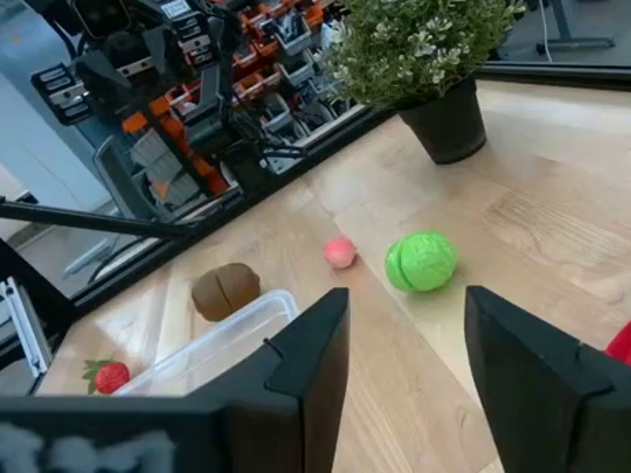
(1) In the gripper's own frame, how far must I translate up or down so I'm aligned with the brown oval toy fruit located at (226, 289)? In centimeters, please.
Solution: You'd move 14.7cm down.
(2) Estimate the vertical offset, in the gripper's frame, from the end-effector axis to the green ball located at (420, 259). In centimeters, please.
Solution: Go 7.4cm down.
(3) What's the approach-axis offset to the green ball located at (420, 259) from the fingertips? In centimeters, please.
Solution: Around 19.0cm to go.
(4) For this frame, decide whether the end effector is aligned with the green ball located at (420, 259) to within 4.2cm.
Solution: No
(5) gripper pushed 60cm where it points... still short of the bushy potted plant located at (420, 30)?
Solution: No
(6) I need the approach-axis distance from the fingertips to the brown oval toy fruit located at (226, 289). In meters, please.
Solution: 0.283m in the pointing direction.
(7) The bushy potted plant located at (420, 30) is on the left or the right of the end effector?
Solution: right
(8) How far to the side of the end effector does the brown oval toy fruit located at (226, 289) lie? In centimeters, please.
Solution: My estimate is 14.3cm left.
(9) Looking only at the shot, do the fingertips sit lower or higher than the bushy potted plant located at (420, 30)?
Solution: The fingertips are lower in the shot.
